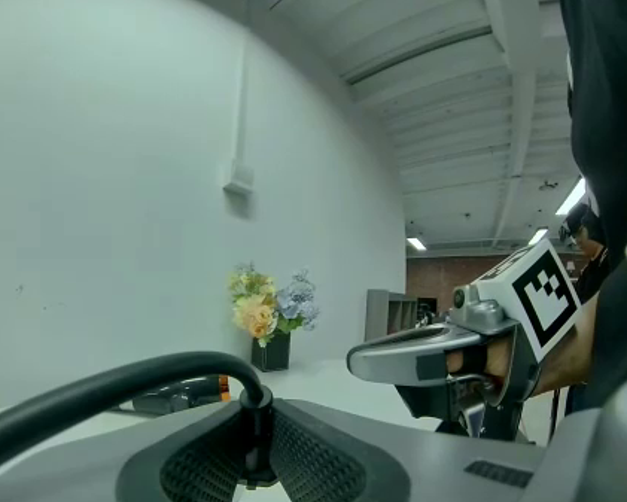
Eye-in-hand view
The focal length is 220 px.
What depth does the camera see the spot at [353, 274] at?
About 1355 mm.
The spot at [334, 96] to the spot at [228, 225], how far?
About 1394 mm.
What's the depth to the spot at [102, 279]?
About 365 mm.
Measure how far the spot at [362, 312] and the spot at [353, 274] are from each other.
About 263 mm.
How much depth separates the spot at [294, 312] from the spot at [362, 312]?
About 854 mm.
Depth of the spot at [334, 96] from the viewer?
About 1525 mm.
